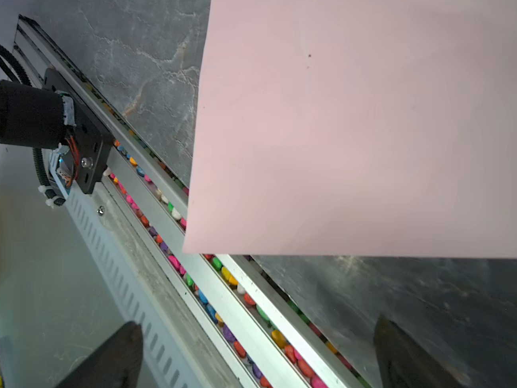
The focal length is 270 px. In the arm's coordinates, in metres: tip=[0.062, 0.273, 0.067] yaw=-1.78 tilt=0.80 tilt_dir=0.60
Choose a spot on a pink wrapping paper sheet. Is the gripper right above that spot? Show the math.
Pink wrapping paper sheet: pixel (417, 114)
Where the gripper would land: (318, 292)
Error right in the picture ≈ 0.047 m
Error up in the picture ≈ 0.078 m
Picture right, in the arm's axes = (cos(yaw), sin(yaw)) = (cos(-1.78), sin(-1.78)) = (-0.208, -0.978)
Picture up, in the arm's axes = (-sin(yaw), cos(yaw)) = (0.978, -0.208)
Move = error right × picture right + error up × picture up = 0.047 × (-0.208, -0.978) + 0.078 × (0.978, -0.208) = (0.067, -0.062) m
New position = tip + move = (0.062, 0.273) + (0.067, -0.062) = (0.129, 0.211) m
Distance to move = √(0.067² + (-0.062)²) = 0.091 m
Lined up (within 0.02 m)? 0.091 ≥ 0.02, so no
